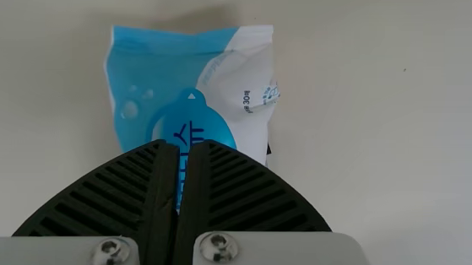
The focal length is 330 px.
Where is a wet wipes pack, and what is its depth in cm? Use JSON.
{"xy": [185, 89], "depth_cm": 15.4}
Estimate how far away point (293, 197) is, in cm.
8.9
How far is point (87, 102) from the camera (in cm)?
20.2
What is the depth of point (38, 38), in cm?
19.8
